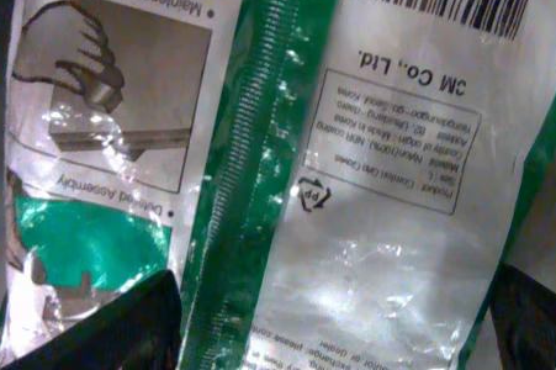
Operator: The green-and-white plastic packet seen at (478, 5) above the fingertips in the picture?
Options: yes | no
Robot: yes
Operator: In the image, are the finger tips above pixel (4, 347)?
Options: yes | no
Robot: yes
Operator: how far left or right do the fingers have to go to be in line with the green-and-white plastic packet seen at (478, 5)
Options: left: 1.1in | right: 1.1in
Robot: right: 1.1in
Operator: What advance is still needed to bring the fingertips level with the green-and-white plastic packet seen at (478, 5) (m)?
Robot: 0.014m
